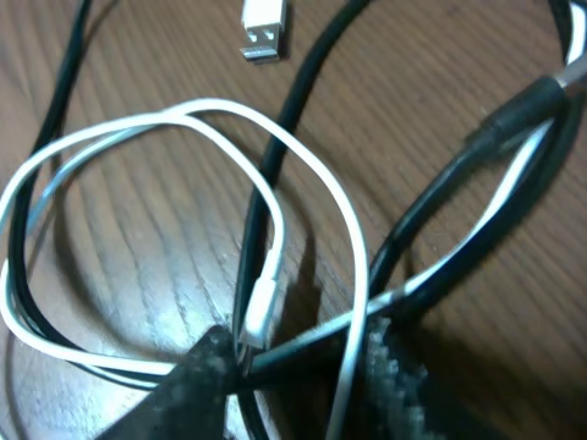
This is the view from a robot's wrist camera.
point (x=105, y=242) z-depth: 5.2 in
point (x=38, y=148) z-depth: 5.9 in
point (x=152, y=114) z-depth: 5.5 in
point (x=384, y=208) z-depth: 4.4 in
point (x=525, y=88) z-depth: 4.5 in
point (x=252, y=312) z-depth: 3.8 in
